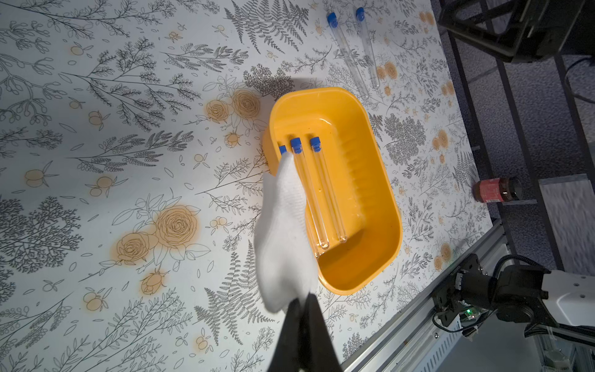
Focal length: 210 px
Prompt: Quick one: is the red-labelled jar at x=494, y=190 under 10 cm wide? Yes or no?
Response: Yes

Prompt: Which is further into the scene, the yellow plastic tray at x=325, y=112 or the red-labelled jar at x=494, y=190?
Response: The red-labelled jar sits farther back.

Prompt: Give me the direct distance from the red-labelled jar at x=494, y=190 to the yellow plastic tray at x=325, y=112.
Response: ~50.1 cm

